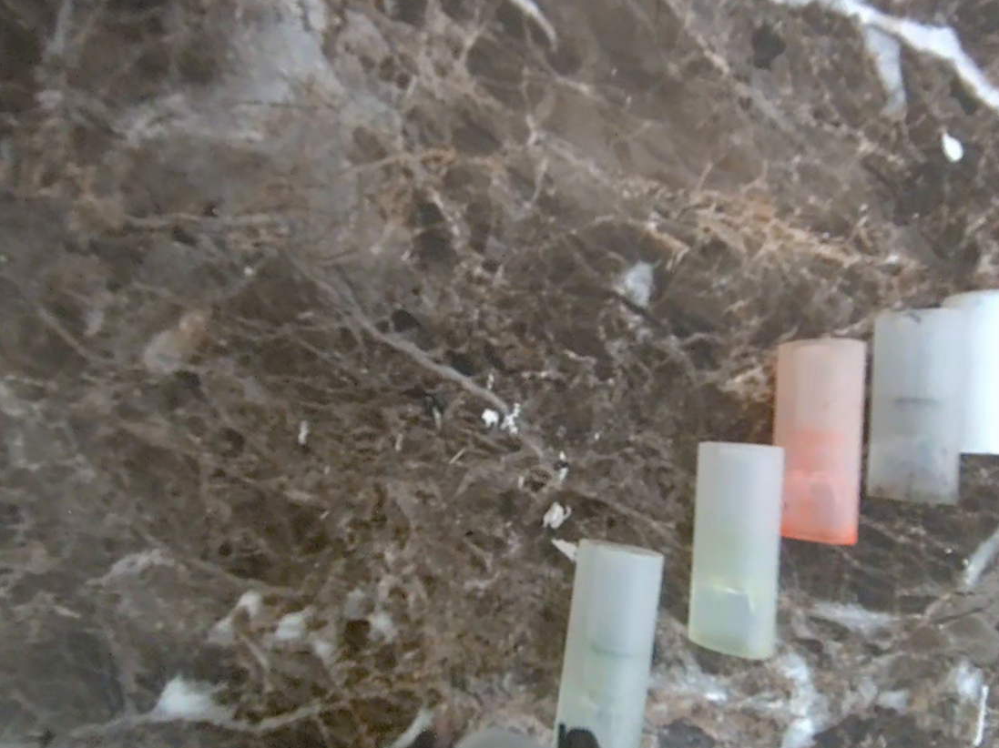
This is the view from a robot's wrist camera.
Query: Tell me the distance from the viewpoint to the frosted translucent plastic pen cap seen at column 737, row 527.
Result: 0.111 metres
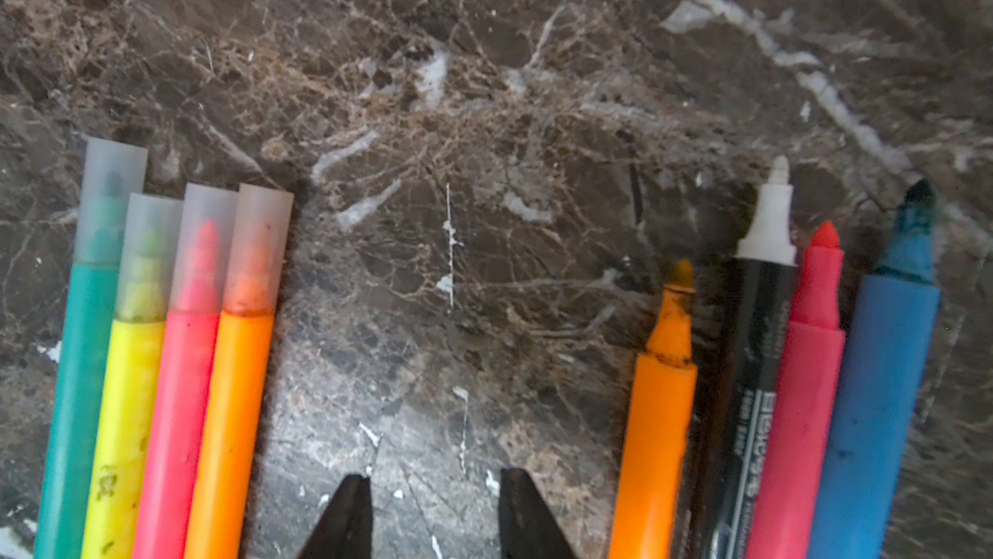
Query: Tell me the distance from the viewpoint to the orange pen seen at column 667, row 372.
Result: 0.122 metres
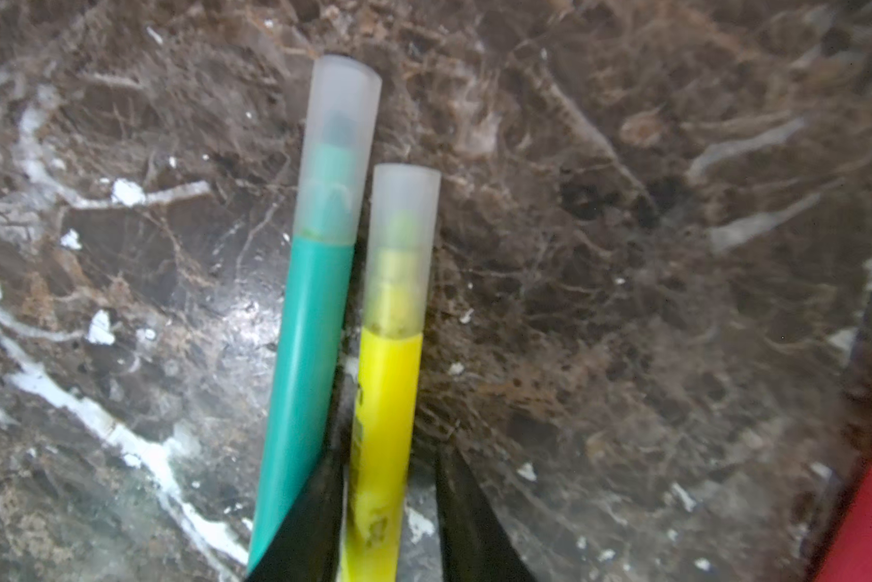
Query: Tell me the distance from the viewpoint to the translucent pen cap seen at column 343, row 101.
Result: 0.077 metres
